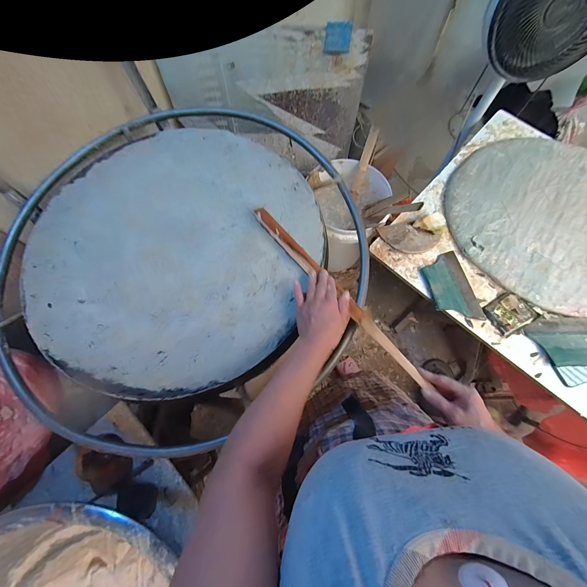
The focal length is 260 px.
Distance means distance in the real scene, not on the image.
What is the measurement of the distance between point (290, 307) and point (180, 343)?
0.720 ft

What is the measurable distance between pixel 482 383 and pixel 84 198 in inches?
62.43

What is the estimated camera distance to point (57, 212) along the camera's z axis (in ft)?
1.98

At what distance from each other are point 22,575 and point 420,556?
33.92 inches

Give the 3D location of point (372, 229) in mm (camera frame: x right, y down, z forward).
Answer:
(242, -196, 807)

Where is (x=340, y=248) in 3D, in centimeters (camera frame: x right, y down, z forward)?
(18.7, -17.8, 105.4)

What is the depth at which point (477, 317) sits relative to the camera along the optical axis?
69.4 centimetres

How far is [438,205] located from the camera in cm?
83.4

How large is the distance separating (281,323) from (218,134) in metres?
0.53

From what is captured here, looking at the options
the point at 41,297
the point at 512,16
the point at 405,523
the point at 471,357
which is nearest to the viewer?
the point at 405,523

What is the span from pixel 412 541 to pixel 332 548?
0.05 m

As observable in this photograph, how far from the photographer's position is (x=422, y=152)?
1.69 metres

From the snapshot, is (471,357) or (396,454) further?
(471,357)

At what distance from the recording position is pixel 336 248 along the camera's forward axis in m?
1.05

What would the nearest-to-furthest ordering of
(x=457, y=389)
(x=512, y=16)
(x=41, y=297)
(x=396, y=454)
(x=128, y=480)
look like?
(x=396, y=454) → (x=457, y=389) → (x=41, y=297) → (x=128, y=480) → (x=512, y=16)

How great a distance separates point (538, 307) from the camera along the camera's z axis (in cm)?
69.9

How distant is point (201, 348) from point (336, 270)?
0.71 m

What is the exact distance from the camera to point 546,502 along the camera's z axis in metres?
0.19

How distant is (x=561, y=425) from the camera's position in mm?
979

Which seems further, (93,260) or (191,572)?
(93,260)

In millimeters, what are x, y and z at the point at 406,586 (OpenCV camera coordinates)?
(64, 166, 149)

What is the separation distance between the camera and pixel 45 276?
552 mm

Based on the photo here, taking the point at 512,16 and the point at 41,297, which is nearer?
the point at 41,297
